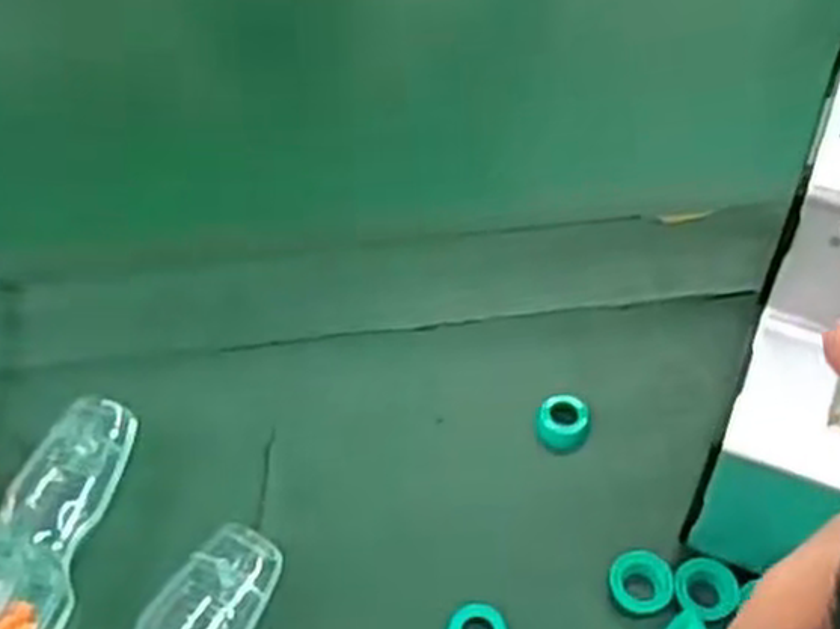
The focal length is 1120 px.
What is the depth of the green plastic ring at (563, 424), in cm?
44.2
